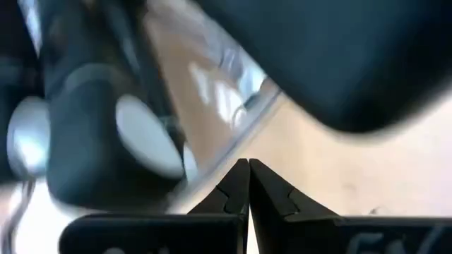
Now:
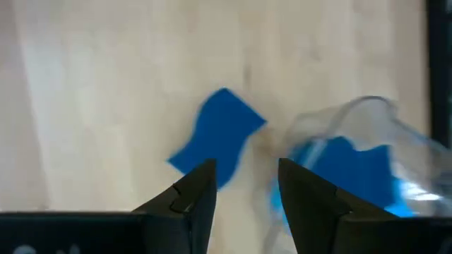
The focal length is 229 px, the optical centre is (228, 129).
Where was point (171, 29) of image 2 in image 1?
out of view
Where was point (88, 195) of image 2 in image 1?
out of view
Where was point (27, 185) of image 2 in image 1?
out of view
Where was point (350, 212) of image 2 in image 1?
on the gripper
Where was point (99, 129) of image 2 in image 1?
out of view
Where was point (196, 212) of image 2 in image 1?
on the gripper
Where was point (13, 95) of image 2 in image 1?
out of view
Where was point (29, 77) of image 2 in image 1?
out of view
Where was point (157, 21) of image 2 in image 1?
out of view
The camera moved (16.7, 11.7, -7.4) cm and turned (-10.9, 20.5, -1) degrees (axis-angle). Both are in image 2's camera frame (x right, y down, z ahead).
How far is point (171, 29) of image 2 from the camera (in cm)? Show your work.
In image 1: out of view, so can't triangulate
Depth by eye ≈ 26.0 cm
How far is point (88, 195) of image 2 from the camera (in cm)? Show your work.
In image 1: out of view, so can't triangulate
Depth by eye ≈ 25.9 cm
